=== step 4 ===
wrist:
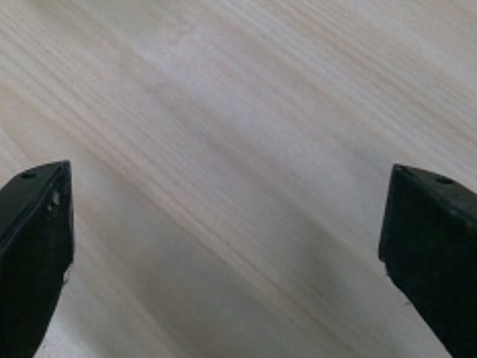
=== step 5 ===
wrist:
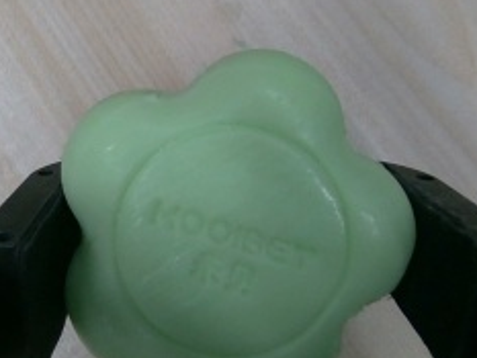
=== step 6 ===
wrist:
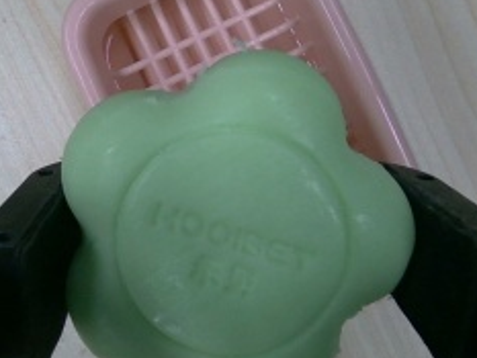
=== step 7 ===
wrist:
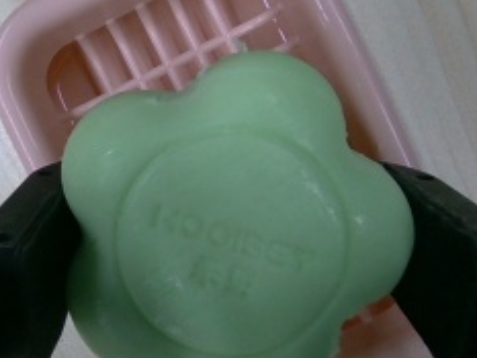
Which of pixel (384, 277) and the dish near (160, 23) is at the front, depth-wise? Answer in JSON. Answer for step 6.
{"value": "pixel (384, 277)"}
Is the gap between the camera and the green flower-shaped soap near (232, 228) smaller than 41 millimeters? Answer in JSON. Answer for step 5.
{"value": false}
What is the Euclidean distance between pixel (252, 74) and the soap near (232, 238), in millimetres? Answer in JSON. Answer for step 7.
{"value_mm": 26}
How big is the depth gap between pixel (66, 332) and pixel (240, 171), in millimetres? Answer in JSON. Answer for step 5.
{"value_mm": 64}
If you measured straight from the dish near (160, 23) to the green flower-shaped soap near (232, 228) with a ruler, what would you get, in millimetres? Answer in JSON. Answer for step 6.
{"value_mm": 105}
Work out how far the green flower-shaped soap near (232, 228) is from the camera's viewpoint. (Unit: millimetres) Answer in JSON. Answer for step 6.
{"value_mm": 69}
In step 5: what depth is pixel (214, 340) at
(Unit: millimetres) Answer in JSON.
{"value_mm": 72}
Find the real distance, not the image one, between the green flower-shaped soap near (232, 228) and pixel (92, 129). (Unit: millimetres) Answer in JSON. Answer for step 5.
{"value_mm": 27}
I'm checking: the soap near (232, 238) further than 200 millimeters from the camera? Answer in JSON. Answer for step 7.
{"value": false}
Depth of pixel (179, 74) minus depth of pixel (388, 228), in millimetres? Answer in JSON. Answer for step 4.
{"value_mm": 38}
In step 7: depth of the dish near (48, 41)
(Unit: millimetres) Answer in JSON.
{"value_mm": 102}
